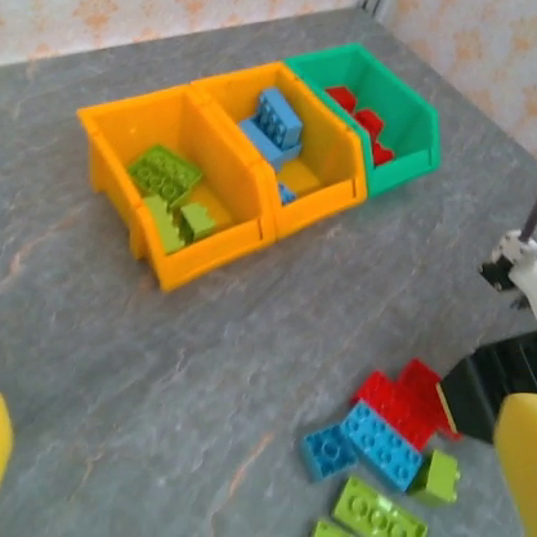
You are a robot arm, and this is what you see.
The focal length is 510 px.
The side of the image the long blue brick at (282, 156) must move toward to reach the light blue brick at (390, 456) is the right.
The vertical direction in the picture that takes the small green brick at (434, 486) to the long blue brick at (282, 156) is up.
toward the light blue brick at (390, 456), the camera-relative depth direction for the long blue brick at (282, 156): closer
